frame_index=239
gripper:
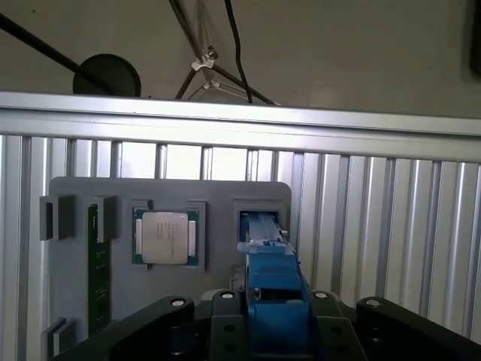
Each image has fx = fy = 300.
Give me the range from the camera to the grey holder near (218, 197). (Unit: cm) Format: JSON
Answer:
{"answer_cm": 24.6}
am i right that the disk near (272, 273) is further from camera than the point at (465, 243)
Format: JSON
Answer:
{"answer": false}
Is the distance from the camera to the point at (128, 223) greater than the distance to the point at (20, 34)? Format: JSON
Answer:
{"answer": false}
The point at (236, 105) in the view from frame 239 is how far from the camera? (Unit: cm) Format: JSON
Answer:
{"answer_cm": 25.2}
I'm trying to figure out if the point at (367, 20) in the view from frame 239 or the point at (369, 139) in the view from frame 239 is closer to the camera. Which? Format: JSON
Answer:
{"answer": "point at (369, 139) in the view from frame 239"}
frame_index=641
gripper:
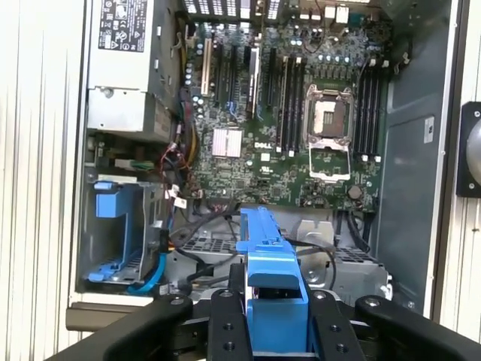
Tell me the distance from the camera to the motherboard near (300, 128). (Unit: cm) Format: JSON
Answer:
{"answer_cm": 46.3}
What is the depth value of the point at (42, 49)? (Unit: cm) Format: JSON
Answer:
{"answer_cm": 48.3}
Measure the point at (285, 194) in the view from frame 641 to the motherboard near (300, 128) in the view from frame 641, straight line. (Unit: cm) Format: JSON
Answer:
{"answer_cm": 10.7}
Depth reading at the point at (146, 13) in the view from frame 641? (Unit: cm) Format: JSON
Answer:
{"answer_cm": 31.7}
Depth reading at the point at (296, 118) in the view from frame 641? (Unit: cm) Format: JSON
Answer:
{"answer_cm": 46.4}
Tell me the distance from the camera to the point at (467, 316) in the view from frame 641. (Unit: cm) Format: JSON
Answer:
{"answer_cm": 50.1}
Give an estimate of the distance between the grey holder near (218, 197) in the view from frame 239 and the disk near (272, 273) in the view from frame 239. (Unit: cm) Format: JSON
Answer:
{"answer_cm": 13.8}
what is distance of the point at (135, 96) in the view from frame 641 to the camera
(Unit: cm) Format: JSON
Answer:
{"answer_cm": 32.1}
